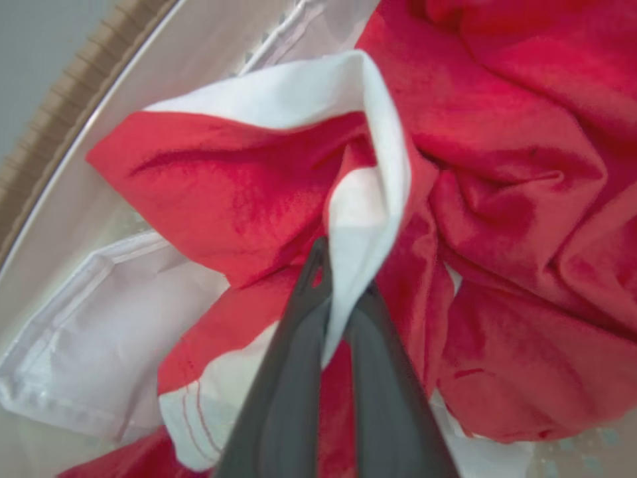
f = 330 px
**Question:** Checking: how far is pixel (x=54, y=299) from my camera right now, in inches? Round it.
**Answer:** I'd estimate 5 in.

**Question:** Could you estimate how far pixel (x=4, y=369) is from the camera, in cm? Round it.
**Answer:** Roughly 12 cm from the viewpoint.

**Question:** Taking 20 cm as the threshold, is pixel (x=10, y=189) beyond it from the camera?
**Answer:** No.

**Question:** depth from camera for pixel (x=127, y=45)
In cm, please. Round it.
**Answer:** Pixel (x=127, y=45) sits about 13 cm away.

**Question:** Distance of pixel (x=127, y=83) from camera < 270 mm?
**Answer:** Yes.

